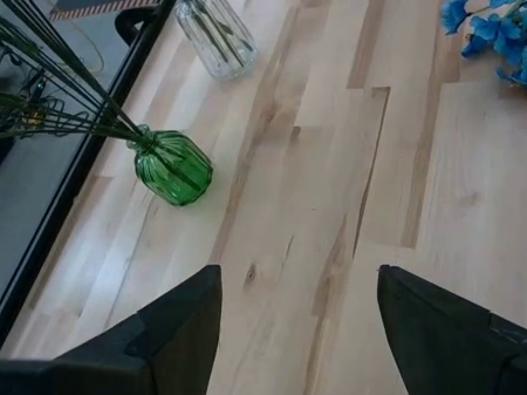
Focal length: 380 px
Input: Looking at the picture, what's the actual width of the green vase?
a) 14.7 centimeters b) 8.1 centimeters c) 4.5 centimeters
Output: b
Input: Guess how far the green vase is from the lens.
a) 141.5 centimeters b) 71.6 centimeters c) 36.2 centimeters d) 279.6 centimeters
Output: c
